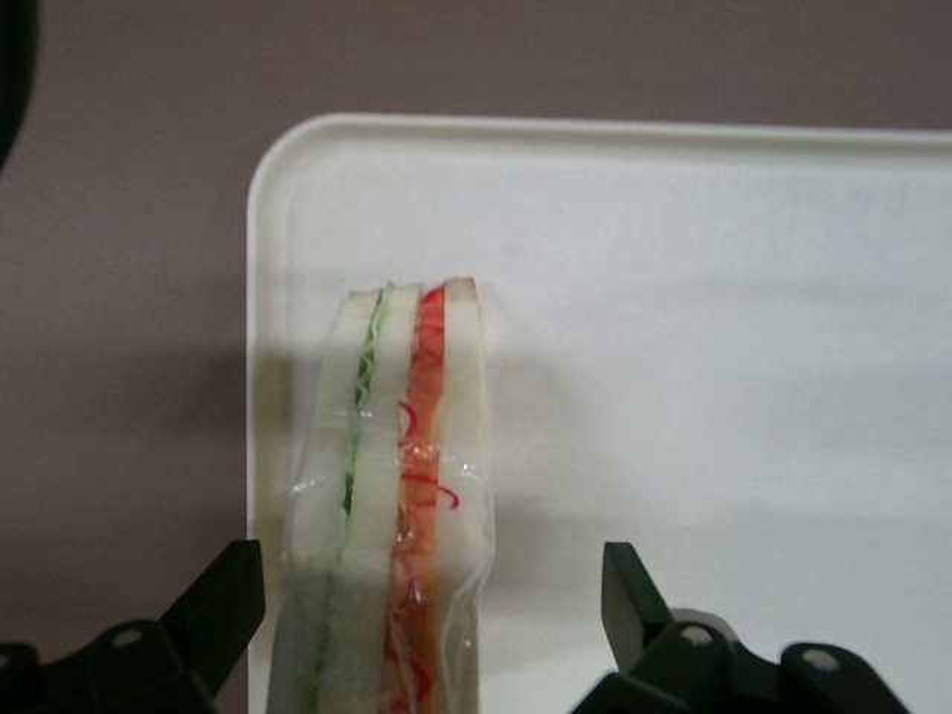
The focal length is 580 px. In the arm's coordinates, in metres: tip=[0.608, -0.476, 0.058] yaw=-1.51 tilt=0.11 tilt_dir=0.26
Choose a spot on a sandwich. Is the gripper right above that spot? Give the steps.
Sandwich: at (391, 491)
Where the gripper would land: (437, 549)
Error right in the picture ≈ -0.010 m
Error up in the picture ≈ 0.021 m
Picture right, in the arm's axes = (cos(yaw), sin(yaw)) = (cos(-1.51), sin(-1.51)) = (0.061, -0.998)
Picture up, in the arm's axes = (-sin(yaw), cos(yaw)) = (0.998, 0.061)
Move = error right × picture right + error up × picture up = -0.010 × (0.061, -0.998) + 0.021 × (0.998, 0.061) = (0.020, 0.011) m
Target = tip + move = (0.608, -0.476) + (0.020, 0.011) = (0.628, -0.465) m
Distance to move = √(0.020² + 0.011²) = 0.023 m
Lined up (within 0.02 m)? 0.023 ≥ 0.02, so no
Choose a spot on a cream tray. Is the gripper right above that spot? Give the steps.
Cream tray: at (714, 298)
Where the gripper would land: (437, 549)
Error right in the picture ≈ 0.098 m
Error up in the picture ≈ 0.072 m
Picture right, in the arm's axes = (cos(yaw), sin(yaw)) = (cos(-1.51), sin(-1.51)) = (0.061, -0.998)
Picture up, in the arm's axes = (-sin(yaw), cos(yaw)) = (0.998, 0.061)
Move = error right × picture right + error up × picture up = 0.098 × (0.061, -0.998) + 0.072 × (0.998, 0.061) = (0.078, -0.093) m
Target = tip + move = (0.608, -0.476) + (0.078, -0.093) = (0.686, -0.569) m
Distance to move = √(0.078² + (-0.093)²) = 0.121 m
Lined up (within 0.02 m)? 0.121 ≥ 0.02, so no
